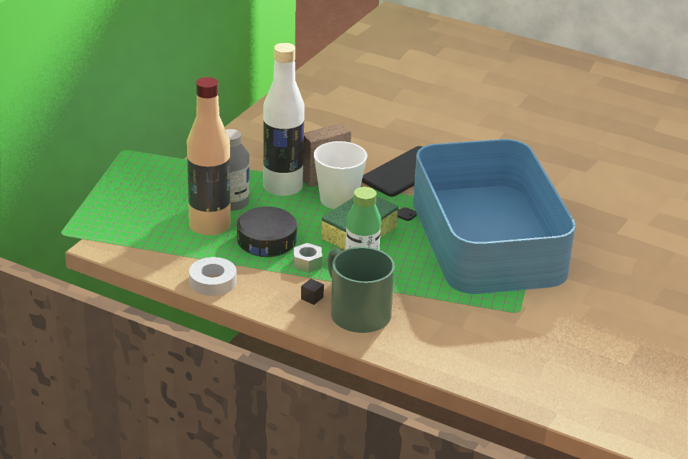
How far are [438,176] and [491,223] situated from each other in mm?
117

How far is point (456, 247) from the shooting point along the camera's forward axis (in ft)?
6.375

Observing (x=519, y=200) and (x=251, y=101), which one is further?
(x=251, y=101)

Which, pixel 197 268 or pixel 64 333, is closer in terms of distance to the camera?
pixel 64 333

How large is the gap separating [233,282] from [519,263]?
0.390 m

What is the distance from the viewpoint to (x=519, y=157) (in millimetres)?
2163

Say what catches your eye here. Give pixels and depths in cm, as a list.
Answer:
- mug (361, 297): 185.8 cm
- nut (307, 257): 199.1 cm

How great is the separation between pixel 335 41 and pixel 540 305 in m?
0.828

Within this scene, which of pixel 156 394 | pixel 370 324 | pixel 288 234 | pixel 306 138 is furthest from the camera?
pixel 306 138

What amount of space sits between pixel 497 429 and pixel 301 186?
0.908 metres

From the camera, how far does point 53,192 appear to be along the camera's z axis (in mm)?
2316

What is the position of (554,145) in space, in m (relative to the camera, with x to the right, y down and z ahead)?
(0.337, -0.134, 2.313)

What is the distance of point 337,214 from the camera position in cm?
205.4

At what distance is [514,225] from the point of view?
6.919ft

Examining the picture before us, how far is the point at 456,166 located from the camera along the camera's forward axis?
85.21 inches

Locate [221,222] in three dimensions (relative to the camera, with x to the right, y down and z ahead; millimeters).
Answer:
(-175, -10, 2061)

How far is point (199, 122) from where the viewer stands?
198.2cm

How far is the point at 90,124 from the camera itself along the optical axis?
2353mm
